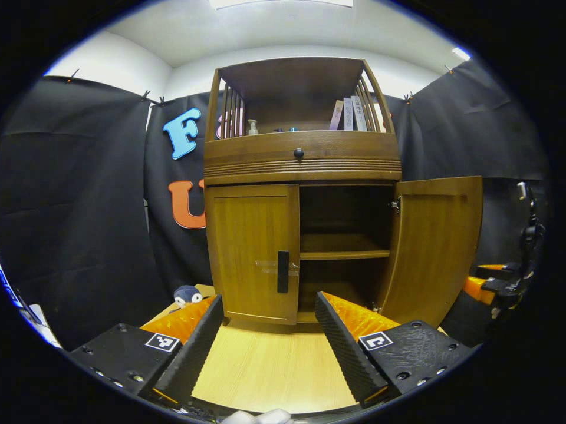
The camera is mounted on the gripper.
distance camera to the spot at (264,327) - 57.5 cm.
depth of the spot at (240,155) - 47.0 cm.
straight-line distance the spot at (233,304) to the spot at (345,263) - 52.0 cm.
range offset the spot at (345,263) behind the spot at (233,304) - 26.1 cm.
the spot at (368,343) z-depth - 6.2 cm.
3D dist the spot at (295,195) to the spot at (240,155) - 18.9 cm.
distance from camera to the spot at (167,145) - 87.9 cm.
